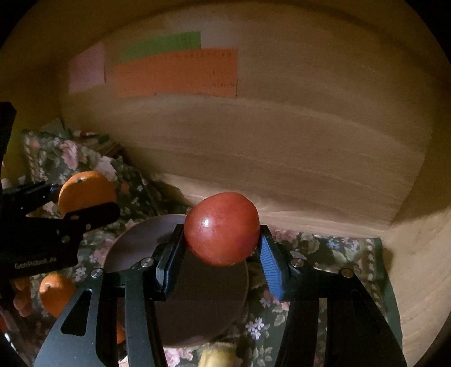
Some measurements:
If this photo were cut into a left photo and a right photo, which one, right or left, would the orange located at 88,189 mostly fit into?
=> left
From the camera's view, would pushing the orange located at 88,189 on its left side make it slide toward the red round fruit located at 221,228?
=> yes
